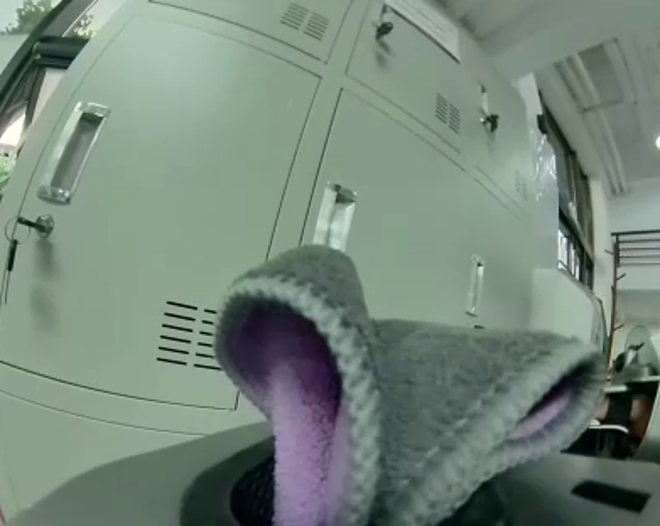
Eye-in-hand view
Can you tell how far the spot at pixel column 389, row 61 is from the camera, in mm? 369 mm or so.
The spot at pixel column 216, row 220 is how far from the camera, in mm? Maybe 242 mm.
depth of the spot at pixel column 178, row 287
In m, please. Around 0.220 m.
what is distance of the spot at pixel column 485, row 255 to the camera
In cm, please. The camera is 43.9 cm from the spot at pixel column 485, row 255.
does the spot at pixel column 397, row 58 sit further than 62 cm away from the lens no
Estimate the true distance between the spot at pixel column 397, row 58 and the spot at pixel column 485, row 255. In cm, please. Roughly 39.0 cm.
